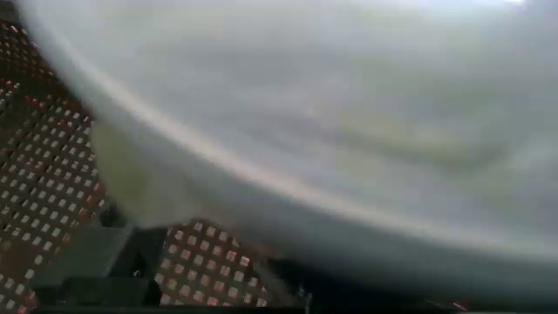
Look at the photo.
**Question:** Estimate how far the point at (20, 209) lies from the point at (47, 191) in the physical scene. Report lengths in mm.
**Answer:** 26 millimeters.

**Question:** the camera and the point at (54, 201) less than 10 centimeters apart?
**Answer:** No.

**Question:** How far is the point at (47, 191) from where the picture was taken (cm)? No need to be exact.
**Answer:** 26 centimeters.

